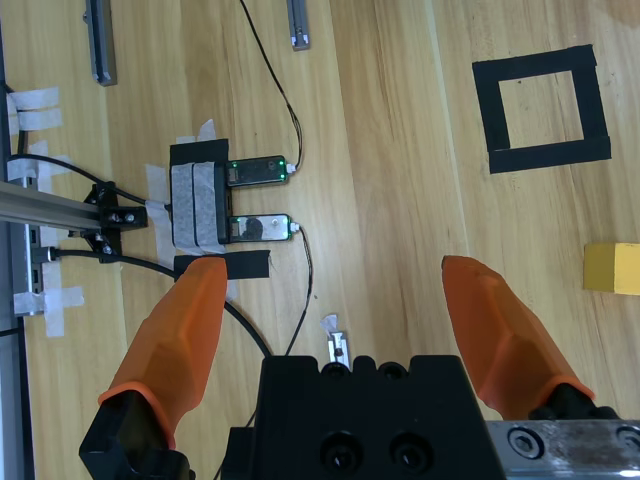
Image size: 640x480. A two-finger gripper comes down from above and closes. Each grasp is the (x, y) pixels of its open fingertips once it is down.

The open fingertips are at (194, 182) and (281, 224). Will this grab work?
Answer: No

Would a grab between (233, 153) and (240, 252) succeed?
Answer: Yes

